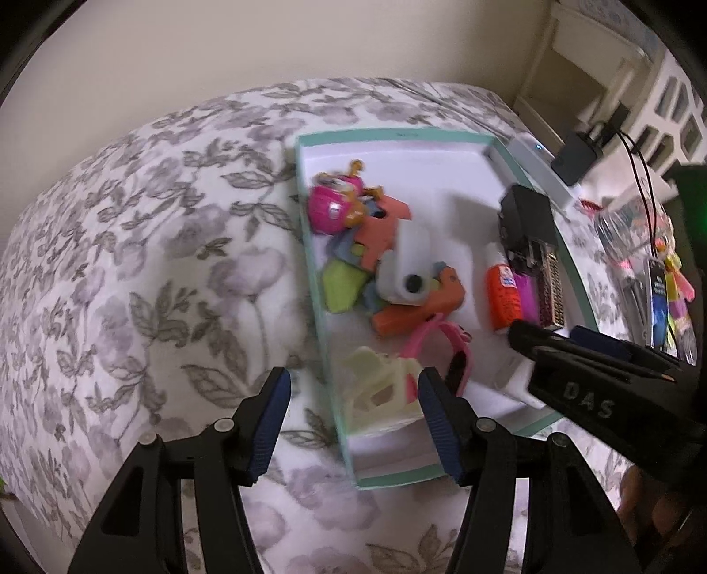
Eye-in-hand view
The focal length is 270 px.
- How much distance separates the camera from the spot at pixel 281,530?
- approx. 13.6 centimetres
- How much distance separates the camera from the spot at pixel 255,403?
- approx. 8.1 centimetres
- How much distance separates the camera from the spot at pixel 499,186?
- approx. 24.8 centimetres
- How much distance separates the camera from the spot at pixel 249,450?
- approx. 6.3 centimetres
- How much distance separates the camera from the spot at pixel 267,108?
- approx. 29.1 centimetres
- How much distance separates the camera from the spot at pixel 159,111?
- approx. 29.9 centimetres
